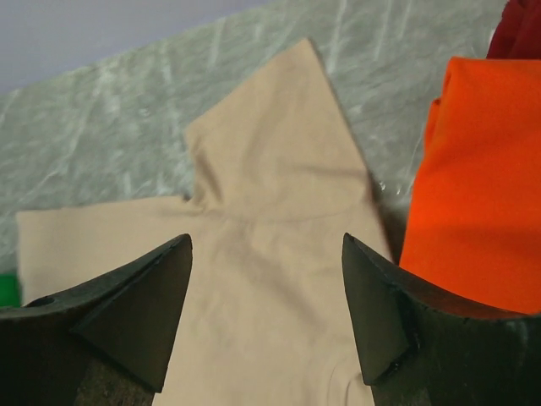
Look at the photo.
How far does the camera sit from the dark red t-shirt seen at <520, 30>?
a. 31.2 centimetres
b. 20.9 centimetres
b.
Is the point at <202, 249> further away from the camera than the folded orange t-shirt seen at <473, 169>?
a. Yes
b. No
a.
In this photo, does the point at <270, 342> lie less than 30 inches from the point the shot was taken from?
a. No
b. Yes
b.
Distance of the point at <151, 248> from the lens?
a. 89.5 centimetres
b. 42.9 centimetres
b.
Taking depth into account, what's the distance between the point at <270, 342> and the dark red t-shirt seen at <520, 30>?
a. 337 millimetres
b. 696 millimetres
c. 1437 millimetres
a.
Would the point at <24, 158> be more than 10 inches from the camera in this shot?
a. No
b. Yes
b.
